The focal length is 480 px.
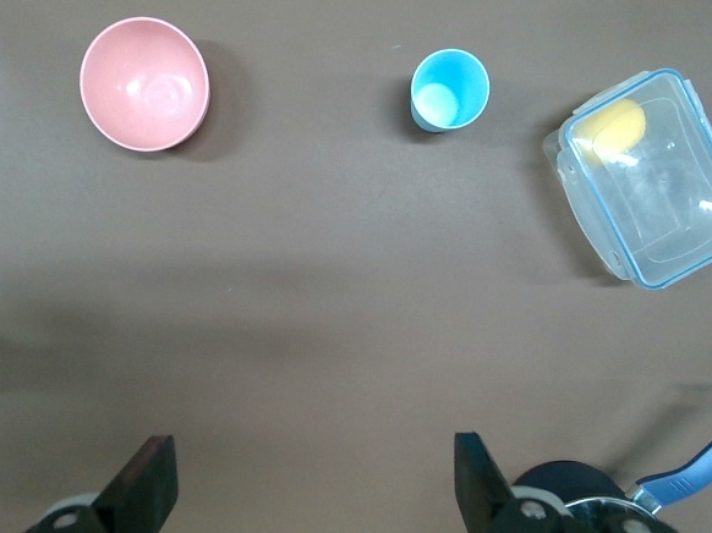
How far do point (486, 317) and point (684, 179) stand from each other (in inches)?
9.86

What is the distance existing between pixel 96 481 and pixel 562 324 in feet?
1.997

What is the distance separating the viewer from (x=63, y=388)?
57.1 cm

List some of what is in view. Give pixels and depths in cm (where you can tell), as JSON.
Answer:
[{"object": "pink bowl", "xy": [144, 82], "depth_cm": 51.8}, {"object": "clear lidded box", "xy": [645, 174]}]

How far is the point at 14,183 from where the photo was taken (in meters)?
0.544

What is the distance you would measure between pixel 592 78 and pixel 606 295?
25.1 centimetres

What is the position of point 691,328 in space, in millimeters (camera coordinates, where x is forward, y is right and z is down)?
(570, 403, 74)

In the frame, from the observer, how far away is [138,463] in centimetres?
12.7

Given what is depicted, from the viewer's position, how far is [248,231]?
0.553 m

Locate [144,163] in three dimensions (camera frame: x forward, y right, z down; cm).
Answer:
(54.3, -24.5, -12.0)

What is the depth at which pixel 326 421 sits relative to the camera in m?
0.579

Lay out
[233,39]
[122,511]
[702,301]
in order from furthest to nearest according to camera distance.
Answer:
[702,301], [233,39], [122,511]

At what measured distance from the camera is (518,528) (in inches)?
3.86

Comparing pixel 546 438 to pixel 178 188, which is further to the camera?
pixel 546 438

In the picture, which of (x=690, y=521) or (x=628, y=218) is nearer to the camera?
(x=628, y=218)

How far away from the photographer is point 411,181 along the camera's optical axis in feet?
1.798

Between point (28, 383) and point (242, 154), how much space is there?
0.387 m

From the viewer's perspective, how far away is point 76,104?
53.5 cm
